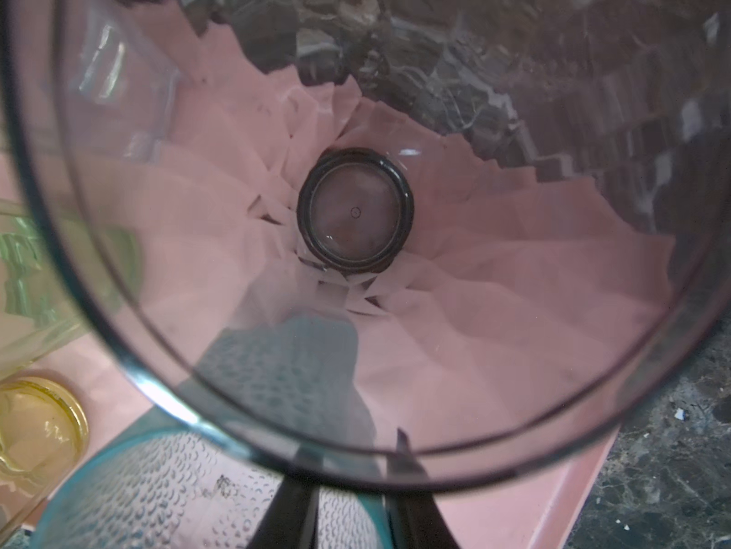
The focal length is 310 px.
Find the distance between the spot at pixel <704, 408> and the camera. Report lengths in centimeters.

20.7 cm

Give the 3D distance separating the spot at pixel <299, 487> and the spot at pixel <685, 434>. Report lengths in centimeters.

26.7 cm

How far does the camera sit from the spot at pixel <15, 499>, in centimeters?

12.8 cm

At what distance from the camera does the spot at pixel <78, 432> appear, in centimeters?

16.3 cm

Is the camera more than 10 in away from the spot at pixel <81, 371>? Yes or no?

No

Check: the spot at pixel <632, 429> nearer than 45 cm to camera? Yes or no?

Yes

